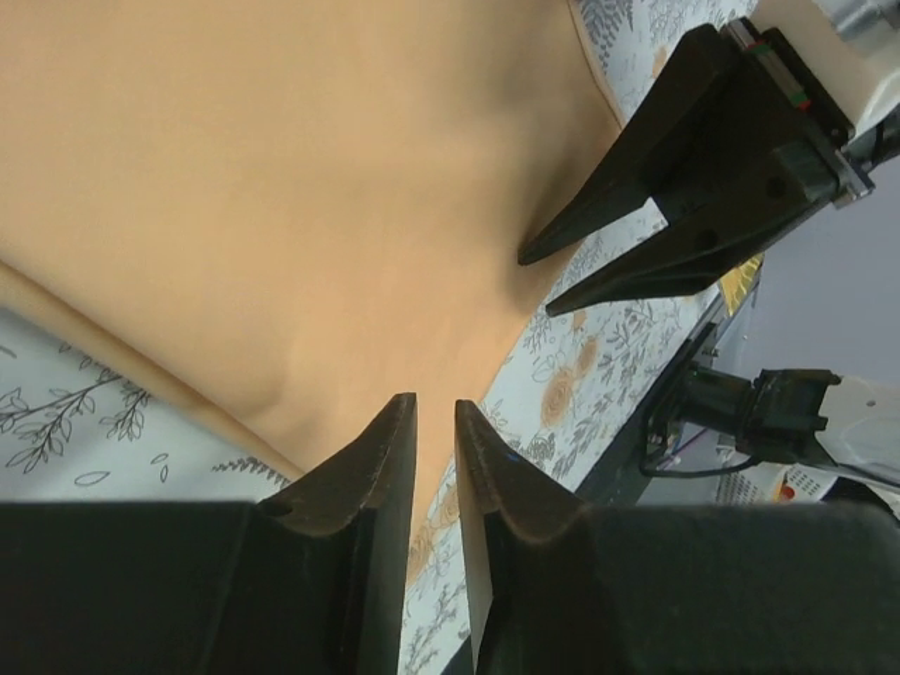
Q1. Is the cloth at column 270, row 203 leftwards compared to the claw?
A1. yes

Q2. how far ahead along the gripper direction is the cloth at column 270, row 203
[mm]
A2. 56

